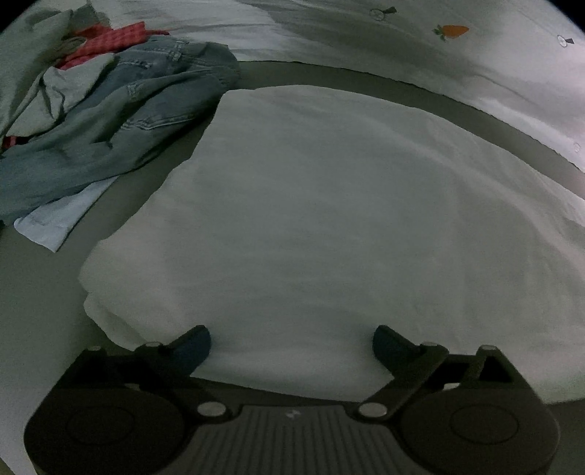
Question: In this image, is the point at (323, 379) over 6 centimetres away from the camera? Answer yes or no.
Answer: yes

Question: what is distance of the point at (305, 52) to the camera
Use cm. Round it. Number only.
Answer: 39

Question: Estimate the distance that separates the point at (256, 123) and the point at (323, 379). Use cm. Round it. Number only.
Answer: 25

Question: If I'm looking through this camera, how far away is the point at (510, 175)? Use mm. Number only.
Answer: 241

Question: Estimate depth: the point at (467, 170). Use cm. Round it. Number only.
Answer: 24

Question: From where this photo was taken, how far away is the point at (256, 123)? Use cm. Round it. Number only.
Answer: 26

